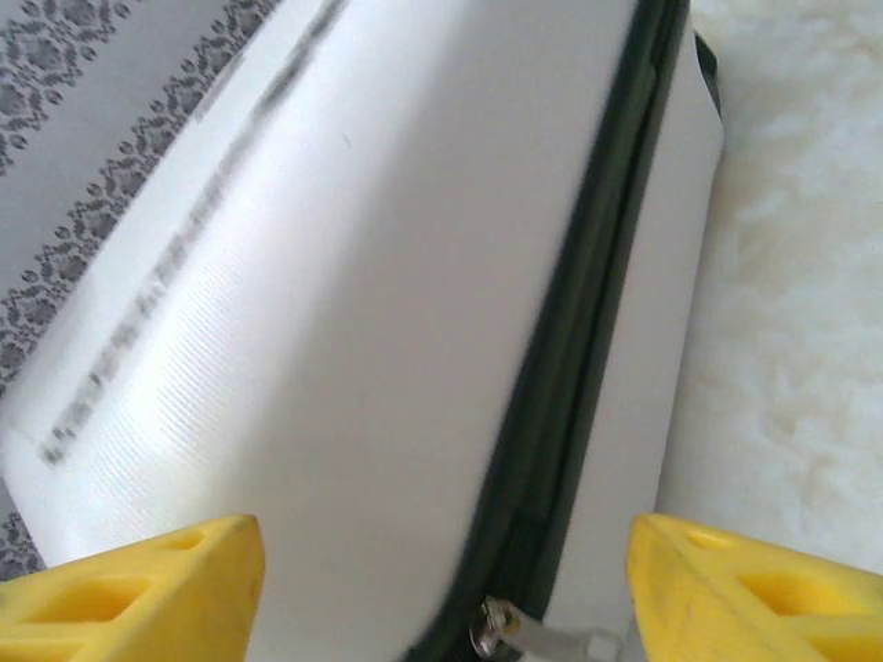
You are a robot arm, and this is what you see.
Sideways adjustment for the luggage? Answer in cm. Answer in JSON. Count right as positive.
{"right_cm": -1.6}

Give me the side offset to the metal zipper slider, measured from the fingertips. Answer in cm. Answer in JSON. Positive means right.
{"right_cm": 1.6}

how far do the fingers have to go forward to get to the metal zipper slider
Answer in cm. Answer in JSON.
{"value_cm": 2.8}

